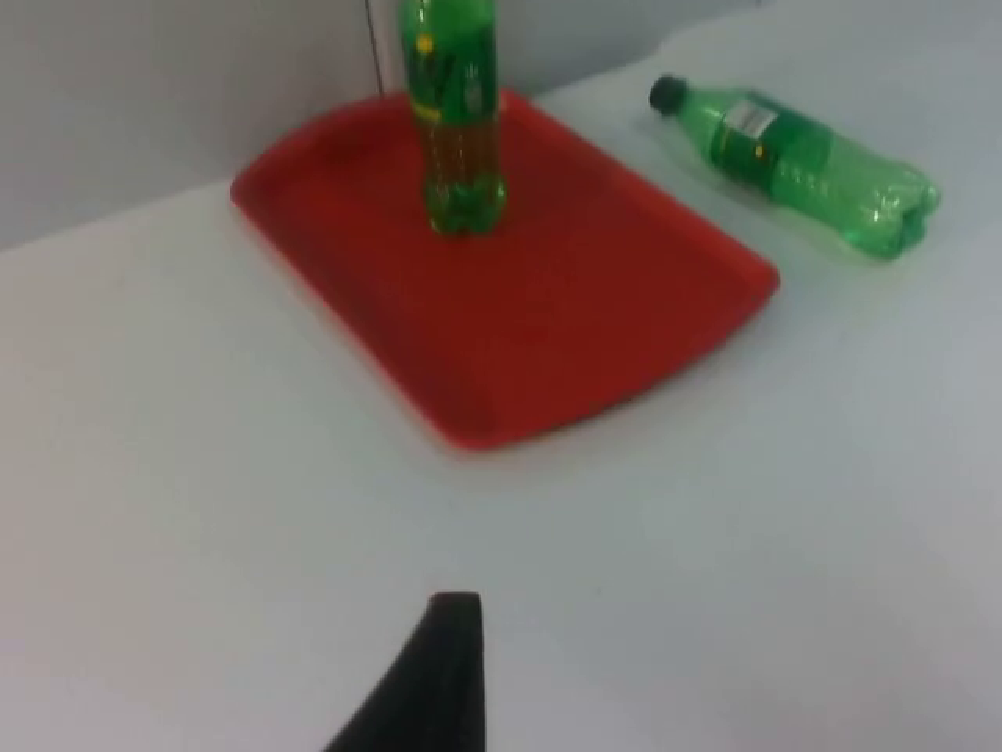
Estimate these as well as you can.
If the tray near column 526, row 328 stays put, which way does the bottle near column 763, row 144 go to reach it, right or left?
left

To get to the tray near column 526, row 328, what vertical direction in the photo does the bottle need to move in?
down

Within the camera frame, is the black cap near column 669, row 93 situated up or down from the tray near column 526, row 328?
up

